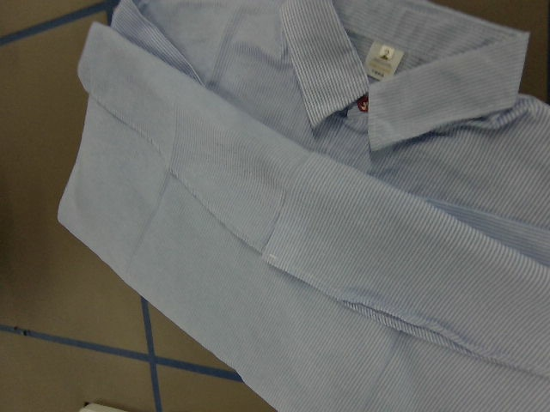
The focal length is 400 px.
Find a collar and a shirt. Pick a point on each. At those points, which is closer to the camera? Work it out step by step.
Collar: at (461, 75), depth: about 28.3 cm
Shirt: at (354, 255), depth: about 32.1 cm
Compare the depths: 28.3 < 32.1
Closer: collar
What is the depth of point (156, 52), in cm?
38.3
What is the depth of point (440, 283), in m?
0.294
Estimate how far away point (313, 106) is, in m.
0.329
